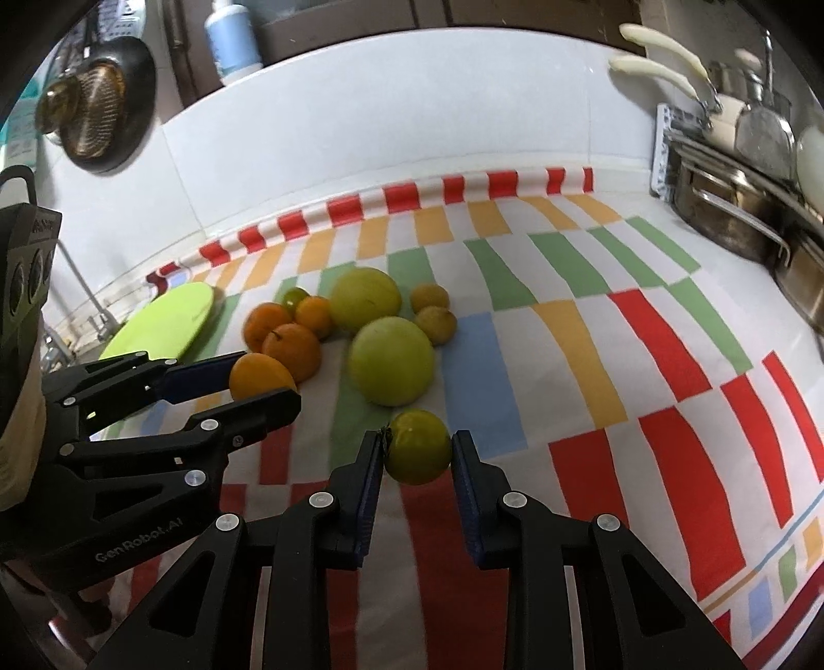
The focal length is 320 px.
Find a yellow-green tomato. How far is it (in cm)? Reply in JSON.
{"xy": [418, 454], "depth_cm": 10.6}
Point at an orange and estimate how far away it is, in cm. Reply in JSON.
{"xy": [256, 373], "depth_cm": 13.6}
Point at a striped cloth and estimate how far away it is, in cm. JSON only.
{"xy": [599, 368], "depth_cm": 17.8}
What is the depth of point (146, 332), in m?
0.304
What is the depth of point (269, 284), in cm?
31.6
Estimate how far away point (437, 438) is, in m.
0.108
